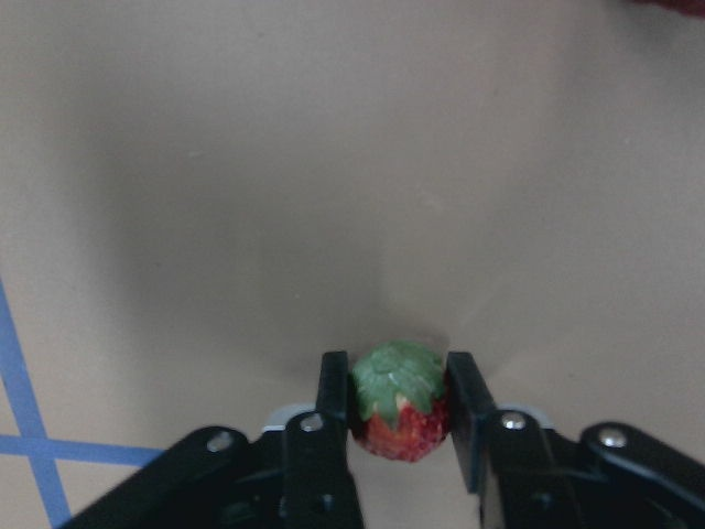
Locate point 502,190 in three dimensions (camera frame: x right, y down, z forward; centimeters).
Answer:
(3.7, -1.9, 13.3)

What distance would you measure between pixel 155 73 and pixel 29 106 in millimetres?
35

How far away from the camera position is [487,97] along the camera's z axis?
0.404 feet

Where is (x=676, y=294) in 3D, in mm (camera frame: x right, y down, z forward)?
(89, 9, 144)

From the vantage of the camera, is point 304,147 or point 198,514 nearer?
point 198,514

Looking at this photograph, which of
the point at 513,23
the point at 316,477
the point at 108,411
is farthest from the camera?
the point at 108,411

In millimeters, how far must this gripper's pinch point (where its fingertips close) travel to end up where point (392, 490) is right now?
50

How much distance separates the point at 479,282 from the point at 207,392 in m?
0.094

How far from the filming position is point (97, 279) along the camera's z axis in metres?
0.151

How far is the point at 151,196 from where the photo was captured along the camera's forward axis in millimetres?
138

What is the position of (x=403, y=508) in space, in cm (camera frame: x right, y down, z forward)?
(1.5, 9.0, 18.8)

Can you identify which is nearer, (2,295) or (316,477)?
(316,477)

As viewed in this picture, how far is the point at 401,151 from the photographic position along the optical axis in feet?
0.426

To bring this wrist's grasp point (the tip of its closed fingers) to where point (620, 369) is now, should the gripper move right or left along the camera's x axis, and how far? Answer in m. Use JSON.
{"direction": "right", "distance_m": 0.067}

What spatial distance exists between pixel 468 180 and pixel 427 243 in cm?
2.0

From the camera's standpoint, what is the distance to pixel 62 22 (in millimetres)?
120

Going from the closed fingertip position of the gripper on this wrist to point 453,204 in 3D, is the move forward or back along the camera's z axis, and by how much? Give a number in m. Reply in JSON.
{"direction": "back", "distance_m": 0.024}

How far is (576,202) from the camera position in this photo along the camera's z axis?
5.26 inches

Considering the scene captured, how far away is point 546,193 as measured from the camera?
0.133 m

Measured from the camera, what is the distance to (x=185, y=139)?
0.131 m

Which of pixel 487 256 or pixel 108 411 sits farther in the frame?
pixel 108 411

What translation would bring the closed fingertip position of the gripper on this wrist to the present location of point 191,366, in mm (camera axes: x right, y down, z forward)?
(-65, -6, 4)

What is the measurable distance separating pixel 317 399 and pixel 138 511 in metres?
0.050

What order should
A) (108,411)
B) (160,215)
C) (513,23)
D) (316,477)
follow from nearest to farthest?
(316,477)
(513,23)
(160,215)
(108,411)

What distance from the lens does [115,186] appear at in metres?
0.138

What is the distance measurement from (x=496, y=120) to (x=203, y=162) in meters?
0.075

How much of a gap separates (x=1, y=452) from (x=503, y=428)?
18.1 centimetres
